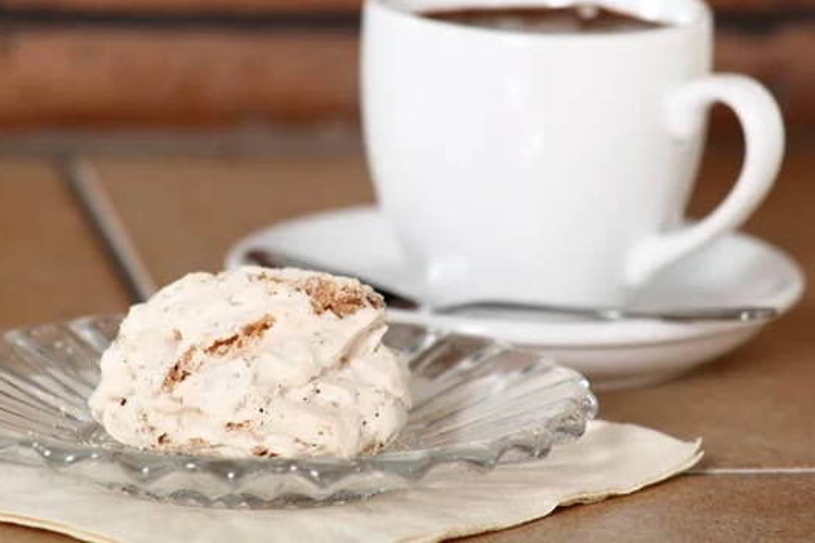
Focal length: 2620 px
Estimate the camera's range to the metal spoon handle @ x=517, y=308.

65.0 centimeters

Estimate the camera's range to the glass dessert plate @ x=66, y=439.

54.9 centimeters

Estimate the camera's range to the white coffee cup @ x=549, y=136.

64.4 centimeters

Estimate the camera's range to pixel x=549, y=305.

64.2 centimeters

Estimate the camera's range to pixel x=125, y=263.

72.7 centimeters

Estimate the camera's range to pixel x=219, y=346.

54.4 centimeters

